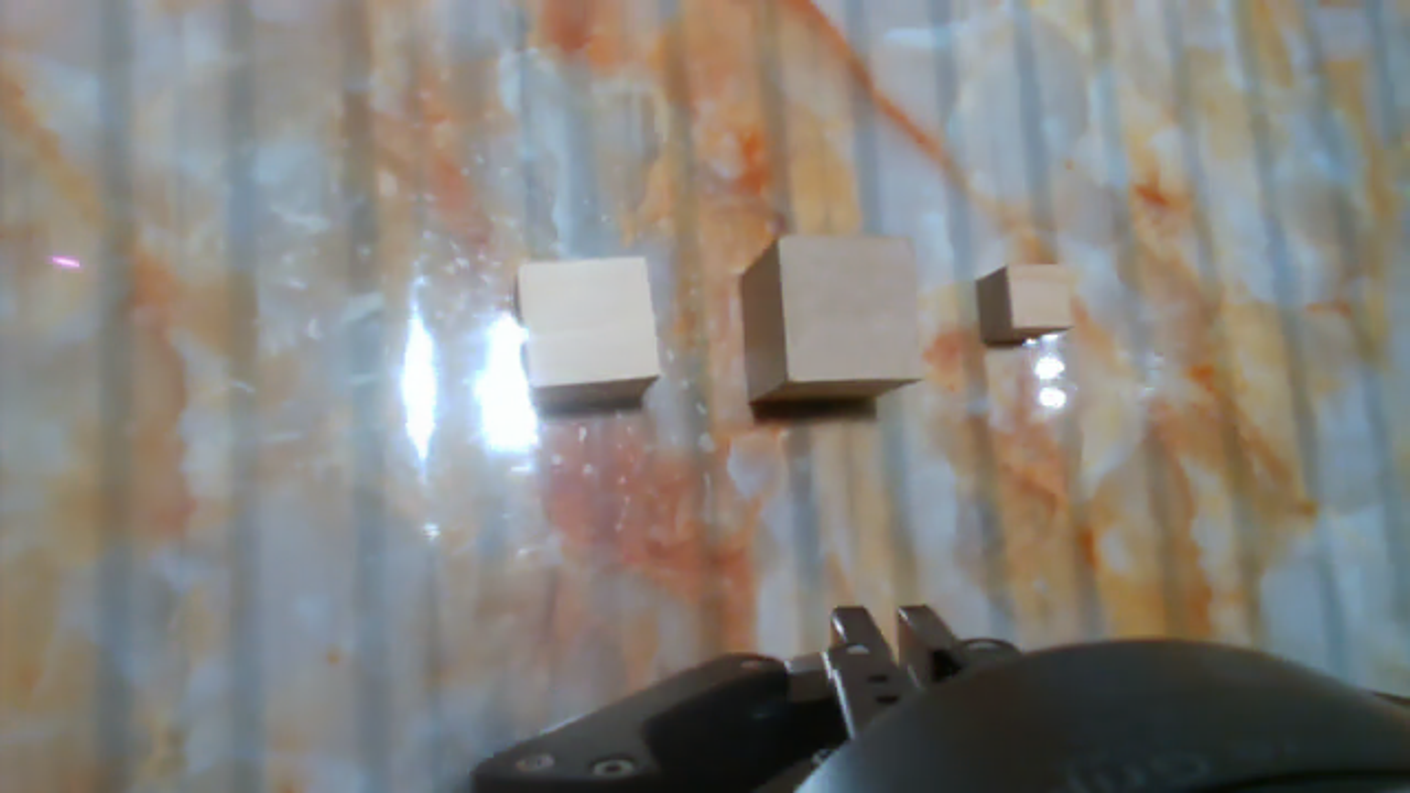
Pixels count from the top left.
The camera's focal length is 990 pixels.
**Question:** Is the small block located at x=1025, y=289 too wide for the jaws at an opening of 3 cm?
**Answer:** Yes.

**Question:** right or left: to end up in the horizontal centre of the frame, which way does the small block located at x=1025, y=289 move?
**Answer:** Left.

